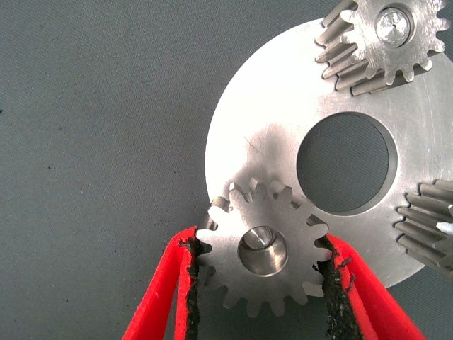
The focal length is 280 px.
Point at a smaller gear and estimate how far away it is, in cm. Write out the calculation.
Position in the image: (264, 251)
Edge pixels: (259, 181), (267, 301)
Size in pixels = √((267 - 259)² + (301 - 181)²) = 120 px
True size ≈ 3.7 cm
Depth = focal length × true size / size in pixels = 280 × 3.7 / 120 = 8.6 cm
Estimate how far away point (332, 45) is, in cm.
11.1
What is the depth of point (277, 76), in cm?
12.9
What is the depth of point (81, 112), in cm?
13.2
